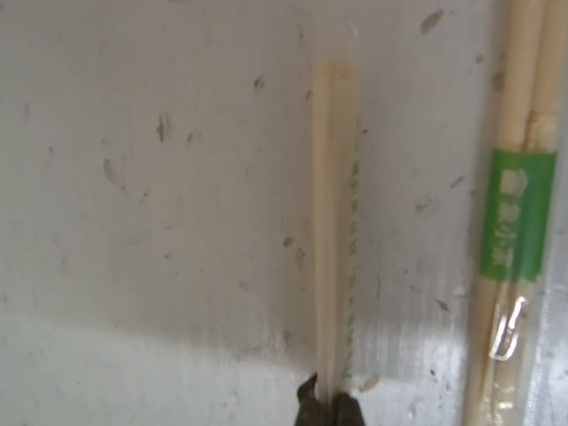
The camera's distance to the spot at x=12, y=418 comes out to 14.2 centimetres.
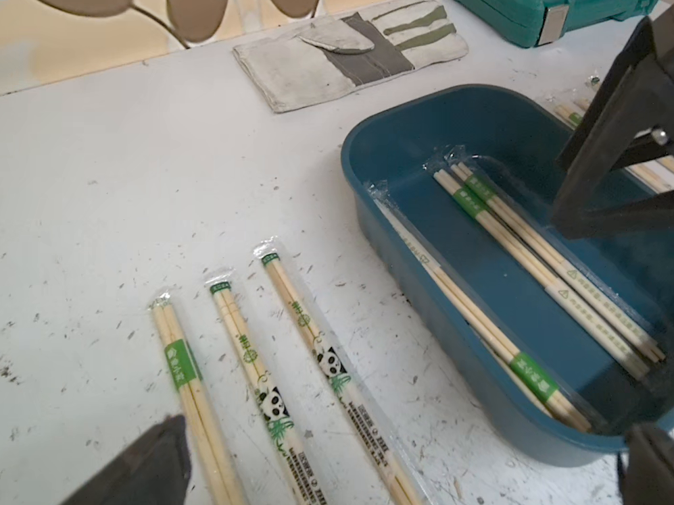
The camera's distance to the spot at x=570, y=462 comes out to 21.9 centimetres.
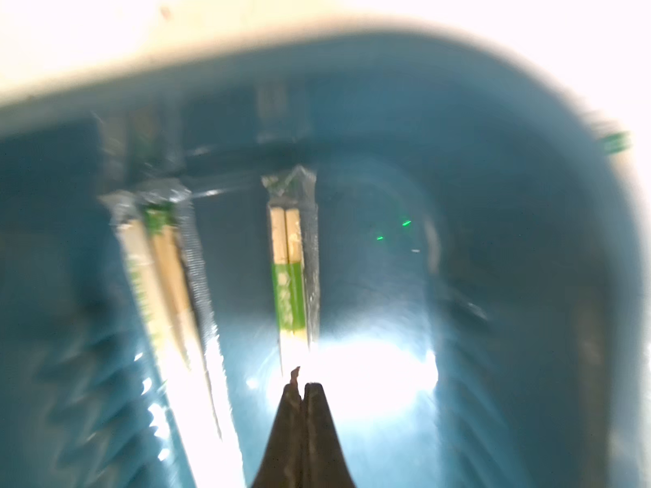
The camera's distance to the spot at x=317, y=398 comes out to 8.3 centimetres.
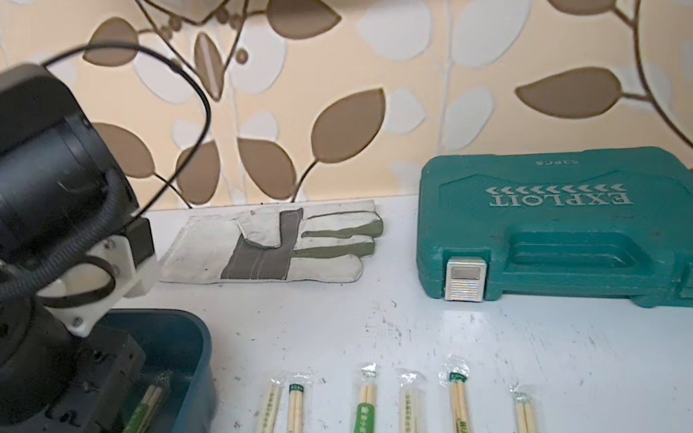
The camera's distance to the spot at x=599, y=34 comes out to 52.7 centimetres.
